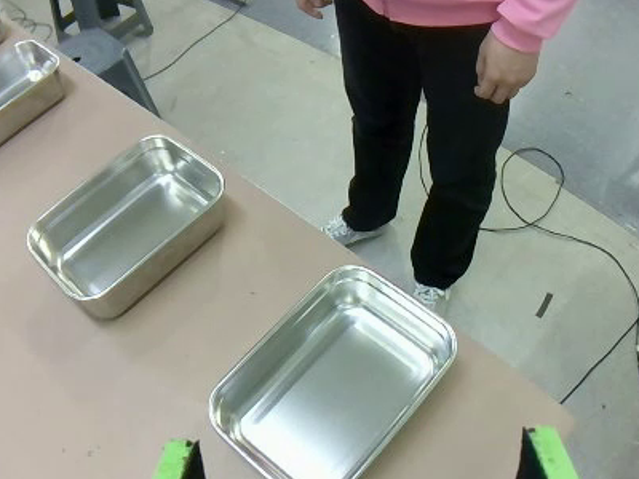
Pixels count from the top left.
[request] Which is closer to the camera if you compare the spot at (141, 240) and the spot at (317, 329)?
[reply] Looks like the spot at (317, 329).
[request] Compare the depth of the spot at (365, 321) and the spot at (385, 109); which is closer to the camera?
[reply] I'd say the spot at (365, 321).
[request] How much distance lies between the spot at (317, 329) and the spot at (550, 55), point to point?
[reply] The distance is about 83.0 inches.
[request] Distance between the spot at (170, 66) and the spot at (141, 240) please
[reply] They're about 72.1 inches apart.
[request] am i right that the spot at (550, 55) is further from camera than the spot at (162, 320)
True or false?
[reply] True
